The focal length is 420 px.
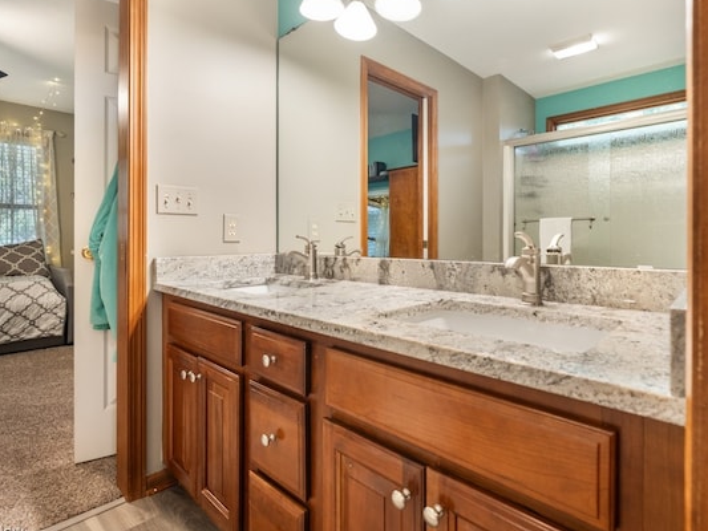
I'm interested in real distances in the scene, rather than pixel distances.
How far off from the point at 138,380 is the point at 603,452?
1.59 m

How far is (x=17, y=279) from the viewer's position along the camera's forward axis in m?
3.92

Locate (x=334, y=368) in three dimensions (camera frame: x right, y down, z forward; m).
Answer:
(-0.04, 0.21, 0.89)

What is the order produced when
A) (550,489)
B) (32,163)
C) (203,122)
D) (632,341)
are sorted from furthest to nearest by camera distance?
(32,163)
(203,122)
(632,341)
(550,489)

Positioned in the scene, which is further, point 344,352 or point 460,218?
point 460,218

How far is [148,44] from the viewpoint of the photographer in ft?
5.23

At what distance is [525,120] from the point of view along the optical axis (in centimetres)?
122

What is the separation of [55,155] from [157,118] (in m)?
4.36

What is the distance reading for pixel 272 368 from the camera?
1.07 metres

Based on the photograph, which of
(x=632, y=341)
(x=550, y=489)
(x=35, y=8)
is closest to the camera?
(x=550, y=489)

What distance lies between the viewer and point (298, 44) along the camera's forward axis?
1948 millimetres

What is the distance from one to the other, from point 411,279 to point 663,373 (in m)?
1.00

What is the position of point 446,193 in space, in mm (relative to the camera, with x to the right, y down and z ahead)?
(322, -249, 1438)

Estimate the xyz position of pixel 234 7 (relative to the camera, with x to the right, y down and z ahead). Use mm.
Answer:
(-508, -1107, 1837)

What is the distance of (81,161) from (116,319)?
0.72m

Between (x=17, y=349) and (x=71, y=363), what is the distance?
665mm

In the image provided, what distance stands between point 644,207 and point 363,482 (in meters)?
0.92

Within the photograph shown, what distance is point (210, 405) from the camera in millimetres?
1345

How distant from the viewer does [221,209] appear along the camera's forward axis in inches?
71.9

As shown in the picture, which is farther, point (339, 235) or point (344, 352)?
point (339, 235)

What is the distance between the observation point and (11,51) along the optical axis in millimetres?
3542

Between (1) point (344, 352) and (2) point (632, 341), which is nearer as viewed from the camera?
(2) point (632, 341)

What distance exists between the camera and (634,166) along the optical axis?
40.4 inches
